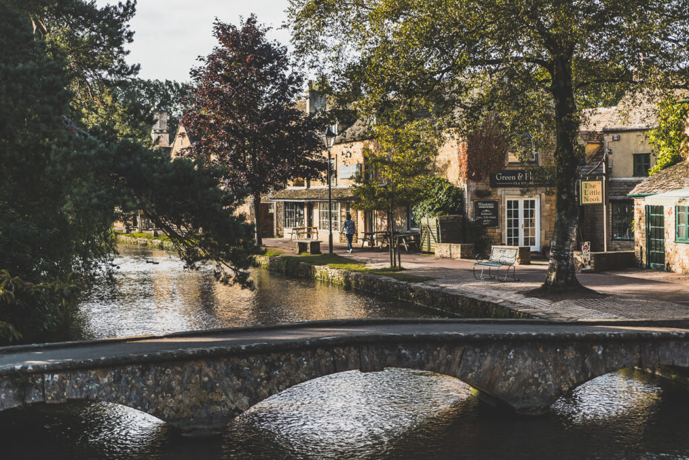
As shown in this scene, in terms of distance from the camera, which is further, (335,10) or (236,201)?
(335,10)

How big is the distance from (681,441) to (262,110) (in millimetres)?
23967

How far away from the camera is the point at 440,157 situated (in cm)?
2897

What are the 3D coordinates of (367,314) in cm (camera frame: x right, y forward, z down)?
(57, 1611, 208)

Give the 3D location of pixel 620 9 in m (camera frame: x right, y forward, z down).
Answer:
(5.49, 12.95, -4.40)

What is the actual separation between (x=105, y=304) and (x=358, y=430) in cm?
1189

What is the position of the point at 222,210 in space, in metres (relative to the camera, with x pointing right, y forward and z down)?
(-1.70, 9.05, -0.27)

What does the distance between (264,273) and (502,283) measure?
1102 centimetres

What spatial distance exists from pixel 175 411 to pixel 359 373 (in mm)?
4258

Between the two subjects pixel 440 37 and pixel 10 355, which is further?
pixel 440 37

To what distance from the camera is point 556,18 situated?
12.8 metres

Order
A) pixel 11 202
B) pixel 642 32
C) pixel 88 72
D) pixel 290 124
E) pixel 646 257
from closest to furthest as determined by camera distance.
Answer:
pixel 11 202, pixel 642 32, pixel 646 257, pixel 88 72, pixel 290 124

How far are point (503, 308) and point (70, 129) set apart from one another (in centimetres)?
916

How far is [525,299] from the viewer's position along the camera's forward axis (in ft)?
48.8

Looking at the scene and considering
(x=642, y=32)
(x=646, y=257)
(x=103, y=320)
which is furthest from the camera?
(x=646, y=257)

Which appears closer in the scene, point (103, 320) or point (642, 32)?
point (642, 32)

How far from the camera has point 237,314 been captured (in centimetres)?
1670

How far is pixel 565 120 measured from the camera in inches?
573

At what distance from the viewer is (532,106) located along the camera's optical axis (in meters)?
15.8

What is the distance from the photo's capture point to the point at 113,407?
10.1 metres

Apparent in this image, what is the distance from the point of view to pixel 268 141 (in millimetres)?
29234

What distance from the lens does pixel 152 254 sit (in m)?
34.9

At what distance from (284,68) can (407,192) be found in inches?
472
